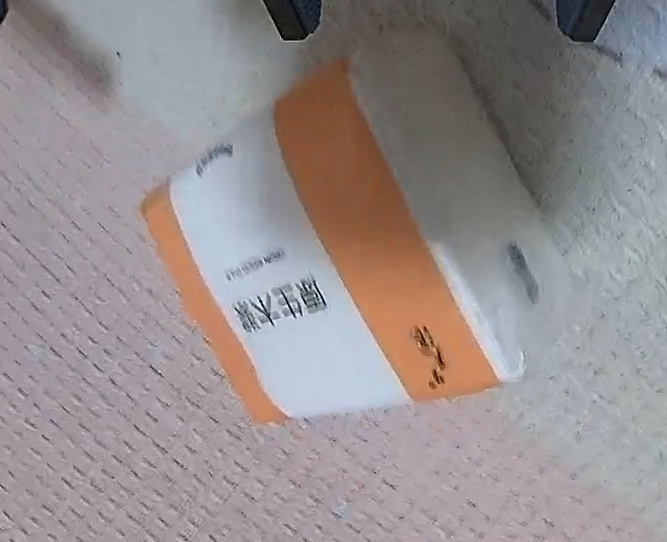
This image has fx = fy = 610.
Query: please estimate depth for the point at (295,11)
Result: I'd say 9.7 centimetres.
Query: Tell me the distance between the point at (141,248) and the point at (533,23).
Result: Roughly 17.1 centimetres.
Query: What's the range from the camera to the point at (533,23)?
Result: The camera is 13.9 centimetres from the point at (533,23).
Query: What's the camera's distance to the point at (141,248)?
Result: About 23.8 centimetres from the camera.
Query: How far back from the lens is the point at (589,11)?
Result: It's roughly 9.0 centimetres from the lens.
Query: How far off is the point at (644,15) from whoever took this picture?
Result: I'd estimate 12.1 centimetres.
